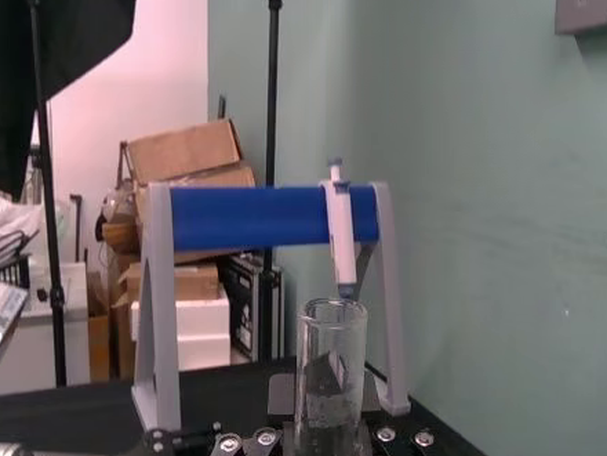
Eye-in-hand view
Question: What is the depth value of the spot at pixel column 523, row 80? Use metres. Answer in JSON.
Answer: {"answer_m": 0.858}

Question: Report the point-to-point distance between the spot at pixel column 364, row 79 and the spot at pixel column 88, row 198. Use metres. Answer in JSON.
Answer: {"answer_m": 1.714}

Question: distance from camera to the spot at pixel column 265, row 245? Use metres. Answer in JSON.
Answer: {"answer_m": 0.615}

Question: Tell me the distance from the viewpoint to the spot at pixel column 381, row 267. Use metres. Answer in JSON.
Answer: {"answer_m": 0.680}

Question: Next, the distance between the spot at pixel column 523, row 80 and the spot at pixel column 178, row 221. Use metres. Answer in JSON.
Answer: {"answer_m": 0.606}

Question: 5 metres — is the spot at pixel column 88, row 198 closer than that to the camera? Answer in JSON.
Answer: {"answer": true}

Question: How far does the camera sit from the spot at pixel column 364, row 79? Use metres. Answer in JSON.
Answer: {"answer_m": 1.291}

